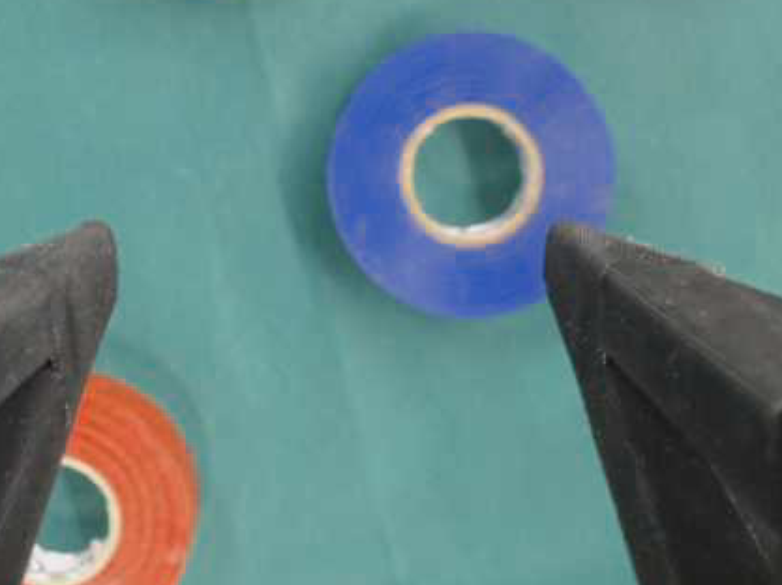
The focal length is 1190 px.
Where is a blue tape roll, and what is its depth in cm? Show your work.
Position in the image: (475, 270)
Edge pixels: (377, 281), (557, 62)
Apparent span = √((557 - 377)² + (281 - 62)²) = 283 px
Actual span ≈ 7.4 cm
Distance from the camera = focal length × actual span / apparent span = 1190 × 7.4 / 283 = 31.1 cm
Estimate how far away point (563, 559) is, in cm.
33.8
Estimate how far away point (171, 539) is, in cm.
32.0
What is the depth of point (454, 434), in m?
0.336
